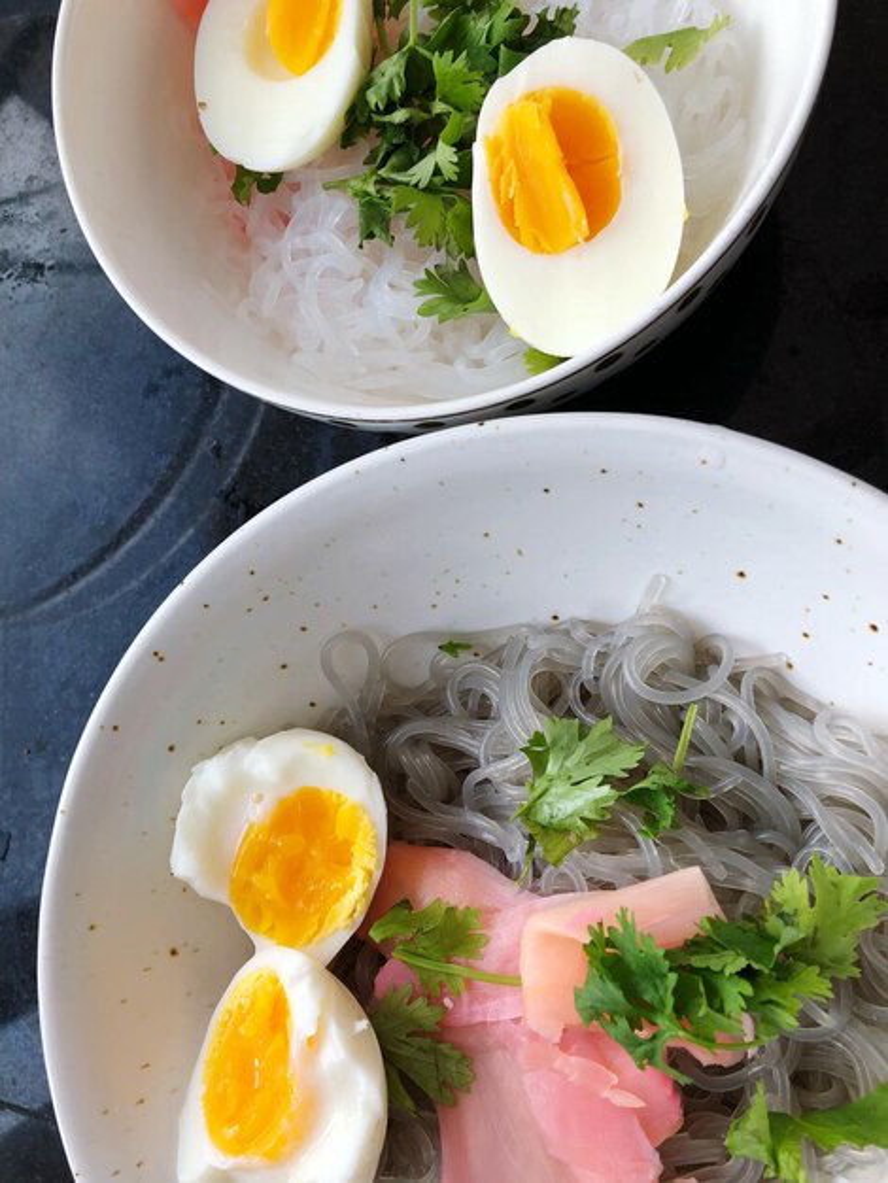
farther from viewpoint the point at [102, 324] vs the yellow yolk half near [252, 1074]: The point at [102, 324].
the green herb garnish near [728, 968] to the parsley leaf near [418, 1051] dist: 6.5 centimeters.
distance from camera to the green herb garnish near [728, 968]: 35.8 centimeters.
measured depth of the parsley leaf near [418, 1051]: 38.7 centimeters.
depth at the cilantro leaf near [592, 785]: 37.6 centimeters.
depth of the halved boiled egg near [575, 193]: 39.4 centimeters.
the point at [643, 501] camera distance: 37.9 centimeters.
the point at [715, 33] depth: 41.7 centimeters.
